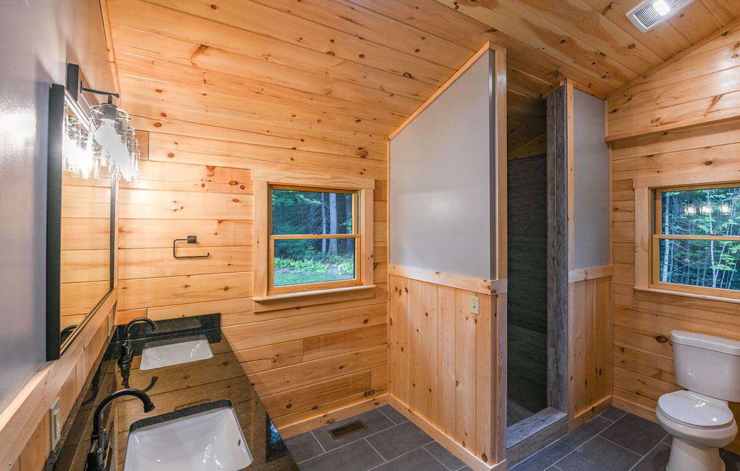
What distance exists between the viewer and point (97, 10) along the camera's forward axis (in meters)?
1.37

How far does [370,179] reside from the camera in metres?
2.88

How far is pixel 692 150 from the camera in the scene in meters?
2.45

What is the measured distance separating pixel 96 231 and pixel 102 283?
0.25 metres

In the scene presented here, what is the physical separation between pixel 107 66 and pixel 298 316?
6.14 feet

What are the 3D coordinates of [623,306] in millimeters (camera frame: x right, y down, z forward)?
(2152, 604, 2840)

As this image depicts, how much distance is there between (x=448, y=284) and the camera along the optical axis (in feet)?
7.65

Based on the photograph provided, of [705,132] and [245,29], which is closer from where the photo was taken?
[245,29]

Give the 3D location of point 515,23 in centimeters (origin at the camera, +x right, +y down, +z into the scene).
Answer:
(83, -121, 192)

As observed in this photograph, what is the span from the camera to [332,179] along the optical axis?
2.67m

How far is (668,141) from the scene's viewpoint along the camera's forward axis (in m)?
2.56

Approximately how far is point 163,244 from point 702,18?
3.75 metres

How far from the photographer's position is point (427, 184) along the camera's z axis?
8.27ft

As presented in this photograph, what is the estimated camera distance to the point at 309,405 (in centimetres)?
264

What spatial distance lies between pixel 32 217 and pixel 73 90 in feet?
1.57

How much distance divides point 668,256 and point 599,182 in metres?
0.78

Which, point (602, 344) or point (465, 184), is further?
point (602, 344)

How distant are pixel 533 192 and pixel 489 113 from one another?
144 cm

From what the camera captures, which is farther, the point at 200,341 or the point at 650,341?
the point at 650,341

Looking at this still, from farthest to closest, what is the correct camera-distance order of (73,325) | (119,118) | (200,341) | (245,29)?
(200,341) > (245,29) > (119,118) > (73,325)

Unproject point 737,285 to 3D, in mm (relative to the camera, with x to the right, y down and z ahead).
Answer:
(2560, 350, 2334)

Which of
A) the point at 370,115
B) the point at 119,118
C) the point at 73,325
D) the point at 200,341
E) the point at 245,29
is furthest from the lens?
the point at 370,115

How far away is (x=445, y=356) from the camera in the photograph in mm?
2391
